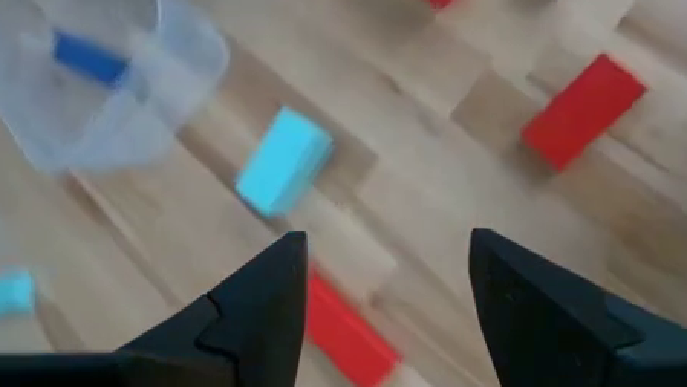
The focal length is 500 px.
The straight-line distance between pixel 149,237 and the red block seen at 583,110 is 31.4 centimeters.
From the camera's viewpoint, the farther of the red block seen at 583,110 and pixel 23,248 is pixel 23,248.
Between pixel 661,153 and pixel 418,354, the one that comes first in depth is pixel 661,153.
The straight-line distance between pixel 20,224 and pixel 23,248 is 2.2 centimeters.
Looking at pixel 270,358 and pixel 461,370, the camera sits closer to pixel 270,358.
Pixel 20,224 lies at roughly 44.0 centimeters from the camera.
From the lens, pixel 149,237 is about 38.5 centimeters away.
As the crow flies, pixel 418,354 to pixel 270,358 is 24.7 centimeters.
